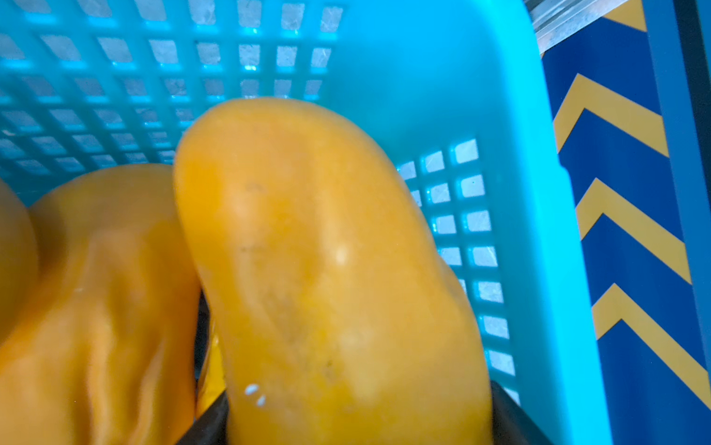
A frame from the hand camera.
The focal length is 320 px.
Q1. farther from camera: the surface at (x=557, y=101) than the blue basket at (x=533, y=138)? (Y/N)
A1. Y

